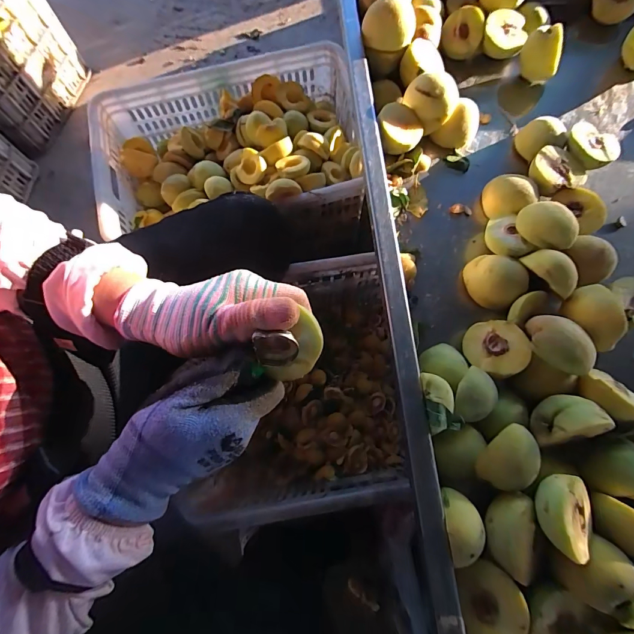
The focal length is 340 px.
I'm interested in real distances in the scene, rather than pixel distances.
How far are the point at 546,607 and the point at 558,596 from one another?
15 mm

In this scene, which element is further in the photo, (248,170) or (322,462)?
(248,170)

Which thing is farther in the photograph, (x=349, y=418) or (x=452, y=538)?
(x=349, y=418)

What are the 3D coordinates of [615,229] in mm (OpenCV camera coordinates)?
(378, -111, 427)

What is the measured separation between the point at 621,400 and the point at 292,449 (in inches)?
17.34

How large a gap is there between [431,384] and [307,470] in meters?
0.343

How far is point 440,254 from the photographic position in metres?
0.413

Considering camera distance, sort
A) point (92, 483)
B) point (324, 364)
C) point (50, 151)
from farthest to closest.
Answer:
point (50, 151)
point (324, 364)
point (92, 483)

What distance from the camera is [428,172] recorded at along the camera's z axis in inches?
17.60

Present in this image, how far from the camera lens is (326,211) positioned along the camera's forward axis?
66.9cm

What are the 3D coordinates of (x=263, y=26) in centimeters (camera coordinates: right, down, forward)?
(-16.9, -92.4, 107.2)

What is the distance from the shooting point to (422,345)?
1.241 feet

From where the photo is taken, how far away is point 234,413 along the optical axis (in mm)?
233

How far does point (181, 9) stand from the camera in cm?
113.1

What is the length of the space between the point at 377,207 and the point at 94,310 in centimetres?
28.7

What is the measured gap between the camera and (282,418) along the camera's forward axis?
0.589 m

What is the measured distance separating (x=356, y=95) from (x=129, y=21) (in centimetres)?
119.7

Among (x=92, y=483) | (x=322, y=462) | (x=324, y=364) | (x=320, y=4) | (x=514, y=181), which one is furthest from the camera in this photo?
(x=320, y=4)

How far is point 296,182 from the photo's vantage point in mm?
588

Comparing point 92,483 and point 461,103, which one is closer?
point 92,483

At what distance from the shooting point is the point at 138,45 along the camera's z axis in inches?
42.53

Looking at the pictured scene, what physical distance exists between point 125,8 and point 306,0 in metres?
0.612

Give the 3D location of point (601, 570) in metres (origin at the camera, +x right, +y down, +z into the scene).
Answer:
(0.231, 0.206, 0.274)
